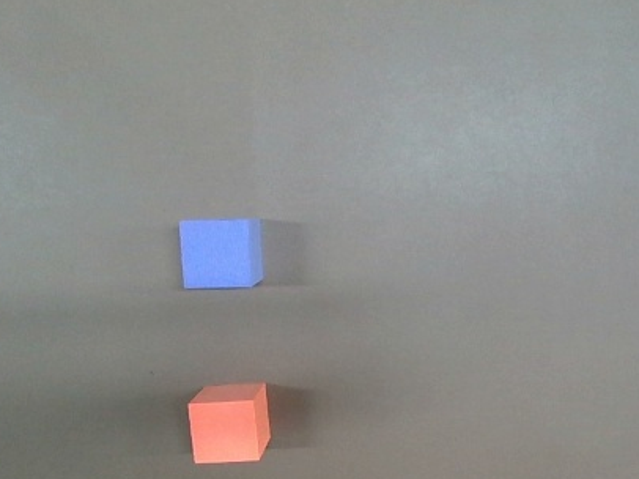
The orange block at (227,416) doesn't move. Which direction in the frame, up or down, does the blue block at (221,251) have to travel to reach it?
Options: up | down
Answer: down
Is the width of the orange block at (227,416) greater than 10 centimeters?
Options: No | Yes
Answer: No
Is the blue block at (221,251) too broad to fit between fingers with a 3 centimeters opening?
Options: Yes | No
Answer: Yes
